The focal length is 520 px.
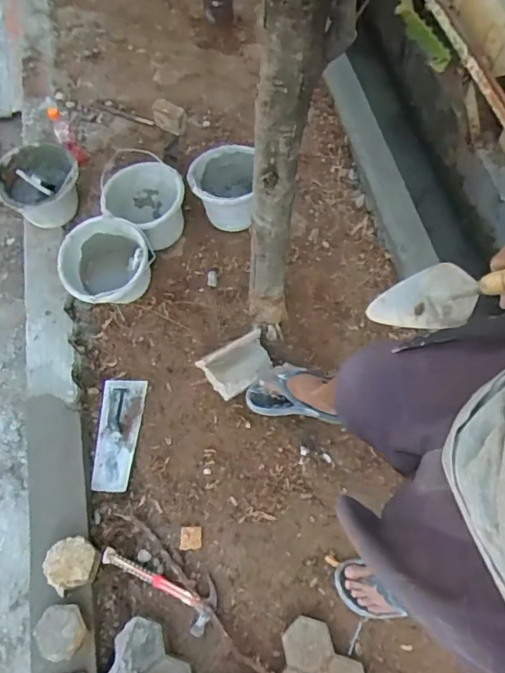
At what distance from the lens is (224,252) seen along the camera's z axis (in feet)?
5.246

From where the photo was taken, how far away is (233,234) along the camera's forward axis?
62.83 inches

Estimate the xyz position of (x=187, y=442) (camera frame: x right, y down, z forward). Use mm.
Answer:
(-172, 279, 1356)

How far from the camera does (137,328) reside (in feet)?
4.998

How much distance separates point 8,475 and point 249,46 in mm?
1882

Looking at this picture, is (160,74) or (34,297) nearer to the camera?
(34,297)

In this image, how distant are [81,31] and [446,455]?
2.418 meters

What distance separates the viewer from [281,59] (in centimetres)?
71.3

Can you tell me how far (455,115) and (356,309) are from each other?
1.549 metres

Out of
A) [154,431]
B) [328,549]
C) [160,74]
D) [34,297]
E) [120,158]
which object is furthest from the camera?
[160,74]

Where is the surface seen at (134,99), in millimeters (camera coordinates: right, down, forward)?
(-452, -908, 1978)

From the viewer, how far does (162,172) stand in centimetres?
154.7

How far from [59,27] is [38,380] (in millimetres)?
1690

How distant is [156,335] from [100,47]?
140.0cm

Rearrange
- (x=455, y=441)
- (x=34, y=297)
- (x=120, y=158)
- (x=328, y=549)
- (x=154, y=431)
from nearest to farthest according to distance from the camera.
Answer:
(x=455, y=441) → (x=328, y=549) → (x=154, y=431) → (x=34, y=297) → (x=120, y=158)

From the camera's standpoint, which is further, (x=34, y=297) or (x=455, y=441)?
(x=34, y=297)

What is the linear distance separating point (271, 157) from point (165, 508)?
0.869 m

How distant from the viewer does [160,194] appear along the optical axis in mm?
1597

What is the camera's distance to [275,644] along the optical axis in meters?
1.146

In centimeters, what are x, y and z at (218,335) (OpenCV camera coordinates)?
(-9.9, -0.3, 149.3)

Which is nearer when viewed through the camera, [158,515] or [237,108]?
[158,515]

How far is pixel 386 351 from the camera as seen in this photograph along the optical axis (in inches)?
29.80

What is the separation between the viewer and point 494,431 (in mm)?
403
